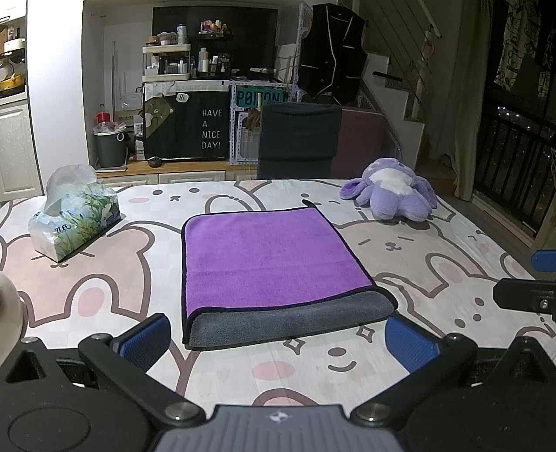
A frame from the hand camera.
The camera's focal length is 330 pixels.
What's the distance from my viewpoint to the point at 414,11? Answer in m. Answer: 1.970 metres
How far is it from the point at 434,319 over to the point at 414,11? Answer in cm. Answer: 251.7 centimetres
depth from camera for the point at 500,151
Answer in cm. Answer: 252.0 centimetres
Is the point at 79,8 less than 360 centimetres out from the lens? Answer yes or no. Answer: Yes
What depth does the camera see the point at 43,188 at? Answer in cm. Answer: 199.3 centimetres
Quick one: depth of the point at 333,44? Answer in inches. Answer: 76.5 inches
